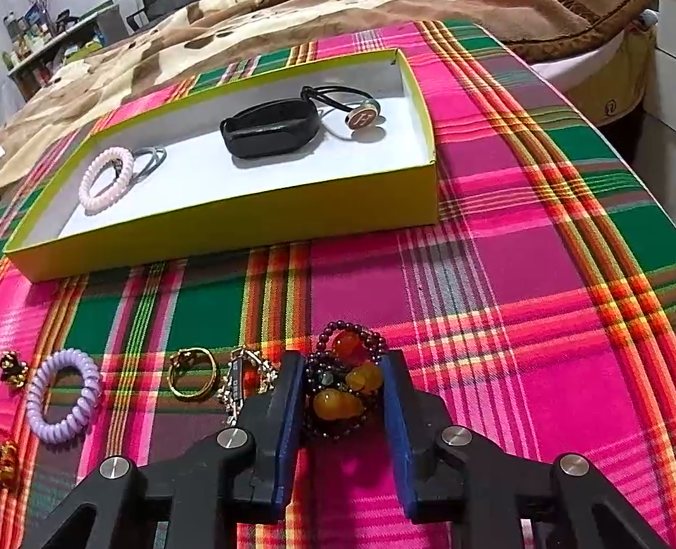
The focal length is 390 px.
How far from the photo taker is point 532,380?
119mm

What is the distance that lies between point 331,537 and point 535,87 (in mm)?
297

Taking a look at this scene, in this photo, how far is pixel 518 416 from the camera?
0.11 meters

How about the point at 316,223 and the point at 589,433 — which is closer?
the point at 589,433

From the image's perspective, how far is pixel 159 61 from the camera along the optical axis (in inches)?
28.67

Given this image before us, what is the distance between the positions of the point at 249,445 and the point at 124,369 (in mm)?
116

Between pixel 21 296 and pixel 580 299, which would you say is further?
pixel 21 296

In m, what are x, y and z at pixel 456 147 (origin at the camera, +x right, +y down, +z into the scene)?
(0.067, -0.072, 0.207)

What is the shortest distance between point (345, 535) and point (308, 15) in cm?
83.6

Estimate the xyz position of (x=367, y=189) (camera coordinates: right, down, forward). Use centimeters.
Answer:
(1.2, -3.5, 15.8)

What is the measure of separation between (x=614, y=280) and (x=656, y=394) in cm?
5.2

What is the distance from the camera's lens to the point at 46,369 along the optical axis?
0.523 feet

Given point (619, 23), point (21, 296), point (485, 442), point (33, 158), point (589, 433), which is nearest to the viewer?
point (485, 442)

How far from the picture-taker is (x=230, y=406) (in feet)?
0.44

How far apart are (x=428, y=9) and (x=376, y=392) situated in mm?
704

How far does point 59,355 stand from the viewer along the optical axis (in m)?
0.16

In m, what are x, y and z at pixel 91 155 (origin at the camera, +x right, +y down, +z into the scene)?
(-0.226, -0.108, 0.295)

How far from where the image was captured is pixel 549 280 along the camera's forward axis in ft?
0.47

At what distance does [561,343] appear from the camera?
0.12 metres

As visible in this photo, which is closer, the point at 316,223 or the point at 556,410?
the point at 556,410

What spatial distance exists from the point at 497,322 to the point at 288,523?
0.10 metres

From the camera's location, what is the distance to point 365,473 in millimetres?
113

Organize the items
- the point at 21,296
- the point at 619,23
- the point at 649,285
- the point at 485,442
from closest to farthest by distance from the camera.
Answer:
the point at 485,442 → the point at 649,285 → the point at 21,296 → the point at 619,23
